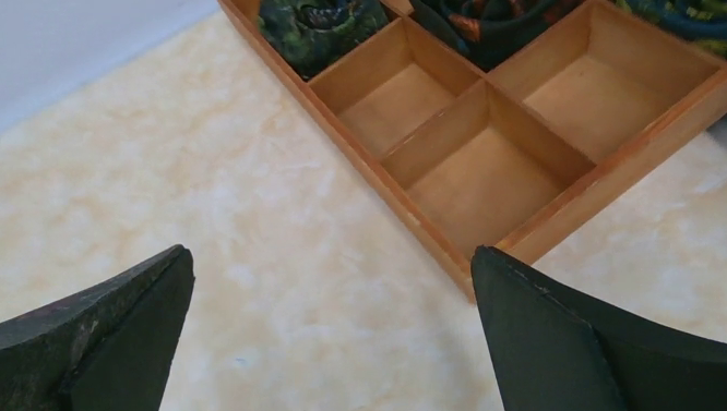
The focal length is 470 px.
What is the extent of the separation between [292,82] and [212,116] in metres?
0.107

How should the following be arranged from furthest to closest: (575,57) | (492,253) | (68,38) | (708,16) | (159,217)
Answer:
(68,38) → (159,217) → (575,57) → (708,16) → (492,253)

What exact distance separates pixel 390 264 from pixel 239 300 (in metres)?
0.104

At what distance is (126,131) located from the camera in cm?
42.7

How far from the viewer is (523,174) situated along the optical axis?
0.292 meters

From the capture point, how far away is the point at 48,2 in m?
0.434

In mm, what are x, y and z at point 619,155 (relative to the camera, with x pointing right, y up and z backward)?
(126, 25, -235)

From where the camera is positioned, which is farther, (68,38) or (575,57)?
(68,38)

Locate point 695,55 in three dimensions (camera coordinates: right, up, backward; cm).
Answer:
(17.4, 7.9, -24.7)

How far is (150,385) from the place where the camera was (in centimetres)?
11.5

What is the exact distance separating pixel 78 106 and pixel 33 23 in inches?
3.43

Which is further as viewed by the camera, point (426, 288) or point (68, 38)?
point (68, 38)

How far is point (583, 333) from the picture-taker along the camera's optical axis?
85 mm

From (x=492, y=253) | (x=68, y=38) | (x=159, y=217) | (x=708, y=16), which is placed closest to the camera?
(x=492, y=253)

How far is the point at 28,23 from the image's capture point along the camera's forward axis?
0.441 m

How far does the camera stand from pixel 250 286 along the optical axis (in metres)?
0.315

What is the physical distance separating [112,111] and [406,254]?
0.334 metres

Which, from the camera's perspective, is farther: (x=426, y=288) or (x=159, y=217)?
(x=159, y=217)

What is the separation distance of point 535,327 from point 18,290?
419 millimetres

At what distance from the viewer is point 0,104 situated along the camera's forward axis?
0.492m

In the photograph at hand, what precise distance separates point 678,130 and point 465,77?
11.9 cm

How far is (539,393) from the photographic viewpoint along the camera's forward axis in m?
0.104

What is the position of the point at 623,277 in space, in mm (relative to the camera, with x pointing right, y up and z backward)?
(138, -38, -255)
